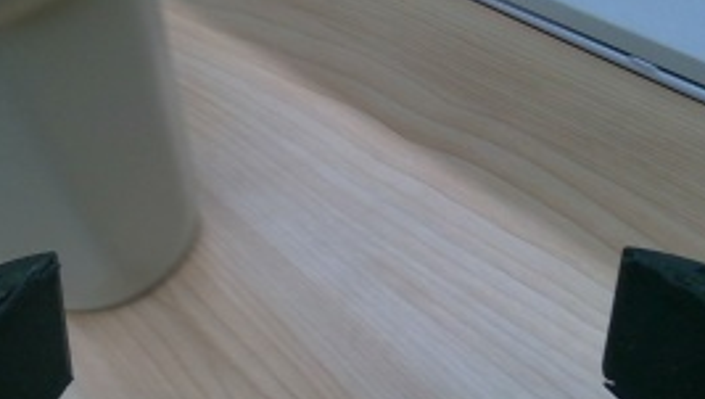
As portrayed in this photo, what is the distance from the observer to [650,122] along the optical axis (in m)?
0.232

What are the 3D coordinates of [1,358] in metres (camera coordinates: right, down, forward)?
(-0.042, 0.019, 0.063)

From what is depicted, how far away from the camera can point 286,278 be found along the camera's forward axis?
185mm

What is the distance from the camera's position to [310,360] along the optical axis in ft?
0.550

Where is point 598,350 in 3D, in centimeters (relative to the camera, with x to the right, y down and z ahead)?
(7.1, 4.4, 17.4)

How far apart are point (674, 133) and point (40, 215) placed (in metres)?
0.219

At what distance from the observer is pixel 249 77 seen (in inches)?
9.61

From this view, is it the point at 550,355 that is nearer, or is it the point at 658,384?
the point at 658,384

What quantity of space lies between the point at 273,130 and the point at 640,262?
162mm

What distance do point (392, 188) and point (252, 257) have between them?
2.21 inches

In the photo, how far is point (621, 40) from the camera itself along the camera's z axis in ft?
0.811

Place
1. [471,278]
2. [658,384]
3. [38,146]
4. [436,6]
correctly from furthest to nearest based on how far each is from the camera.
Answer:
[436,6], [471,278], [38,146], [658,384]

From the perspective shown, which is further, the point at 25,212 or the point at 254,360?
the point at 254,360

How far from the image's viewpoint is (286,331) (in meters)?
0.173

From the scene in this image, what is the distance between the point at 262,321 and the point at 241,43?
0.139 m

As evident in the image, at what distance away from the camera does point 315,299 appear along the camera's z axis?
0.591ft

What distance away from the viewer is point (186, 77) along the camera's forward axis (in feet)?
0.800

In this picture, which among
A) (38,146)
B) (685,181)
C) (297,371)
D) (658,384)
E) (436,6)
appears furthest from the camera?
(436,6)

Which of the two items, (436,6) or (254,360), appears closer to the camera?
(254,360)

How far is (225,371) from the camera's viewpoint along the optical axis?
164 mm

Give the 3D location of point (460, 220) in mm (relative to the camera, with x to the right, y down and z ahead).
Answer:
(36, 7, 201)

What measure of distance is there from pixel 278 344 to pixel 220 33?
157 mm

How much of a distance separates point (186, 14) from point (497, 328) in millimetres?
201
